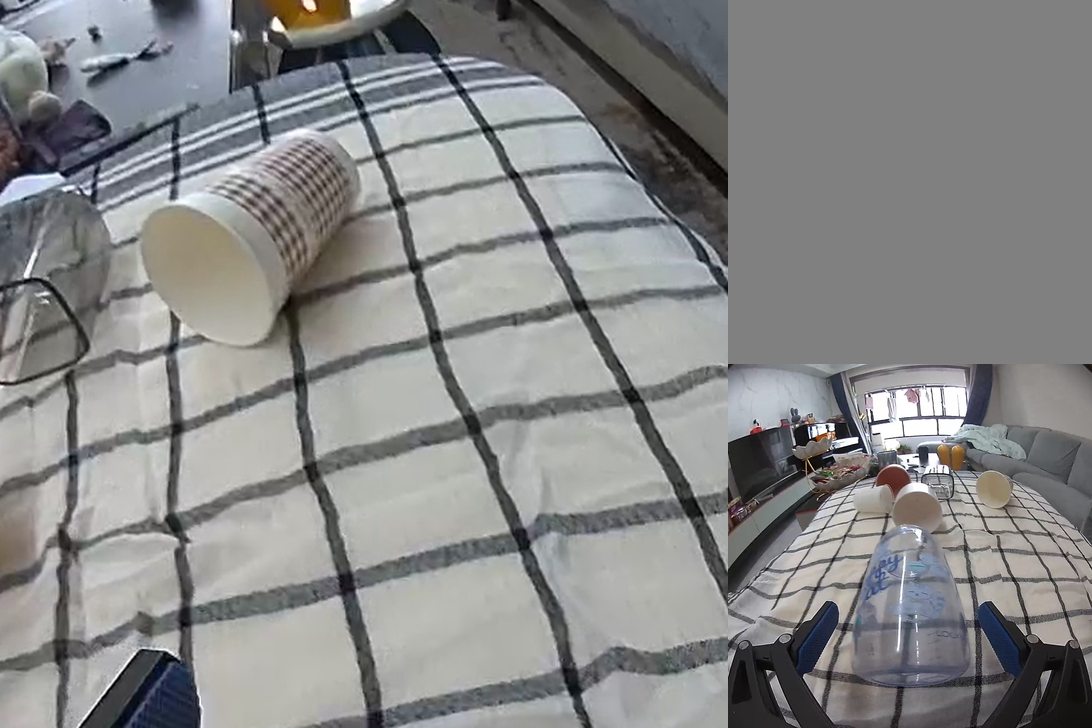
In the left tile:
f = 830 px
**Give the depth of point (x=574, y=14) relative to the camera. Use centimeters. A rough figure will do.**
About 125 cm.

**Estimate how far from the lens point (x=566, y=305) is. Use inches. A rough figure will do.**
I'd say 13 in.

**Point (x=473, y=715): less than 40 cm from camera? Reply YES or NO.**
YES

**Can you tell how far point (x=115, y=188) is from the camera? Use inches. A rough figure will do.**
That's 21 in.

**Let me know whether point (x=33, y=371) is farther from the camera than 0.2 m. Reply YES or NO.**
YES

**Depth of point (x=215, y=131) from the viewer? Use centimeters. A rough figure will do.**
That's 54 cm.

